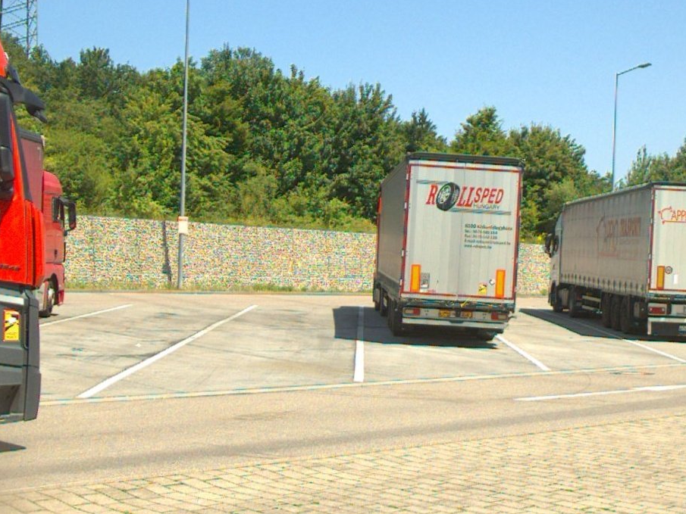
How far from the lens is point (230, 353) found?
22487 mm

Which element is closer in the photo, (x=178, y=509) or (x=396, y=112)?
(x=178, y=509)

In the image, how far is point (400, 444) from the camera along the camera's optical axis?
10025 millimetres

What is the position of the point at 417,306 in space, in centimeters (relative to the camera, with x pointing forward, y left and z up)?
(2861, -174, -112)

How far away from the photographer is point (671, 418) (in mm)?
12583

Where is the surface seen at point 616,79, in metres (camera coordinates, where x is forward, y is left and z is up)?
(68.90, -15.47, 9.57)

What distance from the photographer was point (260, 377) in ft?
61.9

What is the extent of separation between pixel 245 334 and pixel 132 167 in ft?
82.3

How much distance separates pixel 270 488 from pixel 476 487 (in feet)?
4.65

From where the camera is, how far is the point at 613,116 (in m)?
68.8

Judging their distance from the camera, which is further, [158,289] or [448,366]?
[158,289]

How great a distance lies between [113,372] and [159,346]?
4.88 metres

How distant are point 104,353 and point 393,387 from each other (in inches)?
237

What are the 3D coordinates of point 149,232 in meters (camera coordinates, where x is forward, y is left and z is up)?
(48.17, 7.54, 0.89)

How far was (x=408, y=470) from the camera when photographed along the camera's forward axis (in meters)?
8.97

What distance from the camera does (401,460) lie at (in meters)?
9.51

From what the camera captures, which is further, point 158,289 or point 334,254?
point 334,254

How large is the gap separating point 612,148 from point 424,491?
62.9m

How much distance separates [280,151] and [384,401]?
42080 mm

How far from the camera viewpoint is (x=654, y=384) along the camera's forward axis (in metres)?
19.1

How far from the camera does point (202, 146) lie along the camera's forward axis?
177ft

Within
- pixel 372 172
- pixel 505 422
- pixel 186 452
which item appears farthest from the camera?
pixel 372 172

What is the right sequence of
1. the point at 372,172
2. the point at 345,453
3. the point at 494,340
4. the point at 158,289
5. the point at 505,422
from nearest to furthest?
the point at 345,453
the point at 505,422
the point at 494,340
the point at 158,289
the point at 372,172
